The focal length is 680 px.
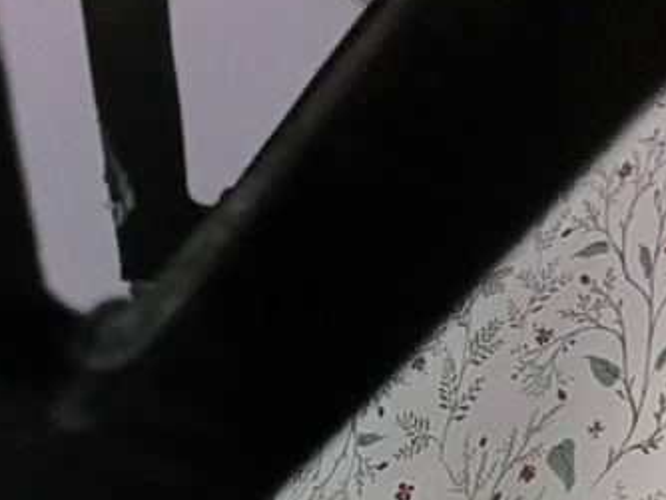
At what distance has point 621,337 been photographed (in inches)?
15.29

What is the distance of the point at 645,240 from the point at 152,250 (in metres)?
0.398

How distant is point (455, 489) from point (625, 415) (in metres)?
0.122

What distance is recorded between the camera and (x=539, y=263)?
48.2 cm

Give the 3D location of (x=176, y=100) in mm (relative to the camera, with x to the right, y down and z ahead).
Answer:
(-20, -20, 87)

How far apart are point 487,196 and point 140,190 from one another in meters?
0.067

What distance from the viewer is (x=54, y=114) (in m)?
0.584

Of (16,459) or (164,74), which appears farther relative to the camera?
(164,74)

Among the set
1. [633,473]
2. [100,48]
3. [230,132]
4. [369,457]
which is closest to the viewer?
[100,48]

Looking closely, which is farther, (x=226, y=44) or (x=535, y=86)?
(x=226, y=44)

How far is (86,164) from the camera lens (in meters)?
0.597

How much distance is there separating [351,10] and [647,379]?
0.595 metres

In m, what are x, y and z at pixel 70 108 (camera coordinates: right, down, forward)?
(-0.241, -0.136, 0.594)

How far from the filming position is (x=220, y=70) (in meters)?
0.690

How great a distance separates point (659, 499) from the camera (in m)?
0.307

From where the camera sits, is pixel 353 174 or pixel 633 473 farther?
pixel 633 473

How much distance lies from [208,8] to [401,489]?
52.0cm

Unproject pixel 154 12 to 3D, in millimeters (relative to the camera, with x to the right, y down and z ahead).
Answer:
(-22, -31, 83)

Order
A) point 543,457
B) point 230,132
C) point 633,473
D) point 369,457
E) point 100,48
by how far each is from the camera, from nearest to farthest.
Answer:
point 100,48 → point 633,473 → point 543,457 → point 369,457 → point 230,132

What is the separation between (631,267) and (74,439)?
43.4 centimetres

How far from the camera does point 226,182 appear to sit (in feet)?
2.223

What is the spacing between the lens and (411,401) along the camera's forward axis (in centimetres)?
50.0

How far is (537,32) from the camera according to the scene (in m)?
0.027
